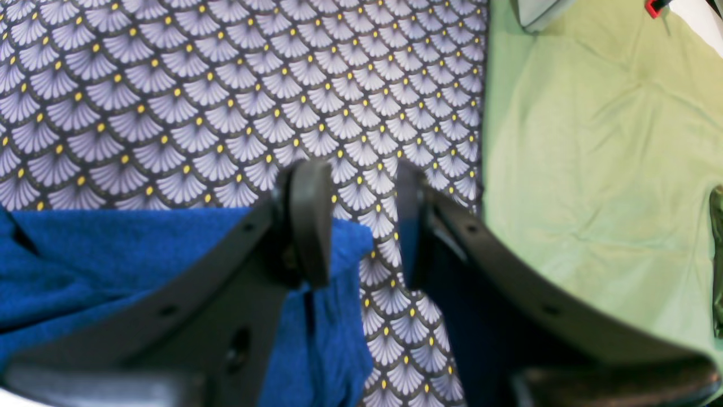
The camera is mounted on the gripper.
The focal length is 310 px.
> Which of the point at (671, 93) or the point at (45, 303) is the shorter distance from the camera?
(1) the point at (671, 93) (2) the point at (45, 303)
(2) the point at (45, 303)
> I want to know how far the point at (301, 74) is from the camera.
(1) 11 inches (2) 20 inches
(1) 11 inches
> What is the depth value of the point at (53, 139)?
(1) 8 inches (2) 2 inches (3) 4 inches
(1) 8 inches
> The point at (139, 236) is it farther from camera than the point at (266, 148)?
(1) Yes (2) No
(2) No
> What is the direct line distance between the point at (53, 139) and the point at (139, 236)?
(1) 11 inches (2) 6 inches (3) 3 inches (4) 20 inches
(3) 3 inches
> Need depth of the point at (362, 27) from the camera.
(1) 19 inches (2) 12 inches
(2) 12 inches
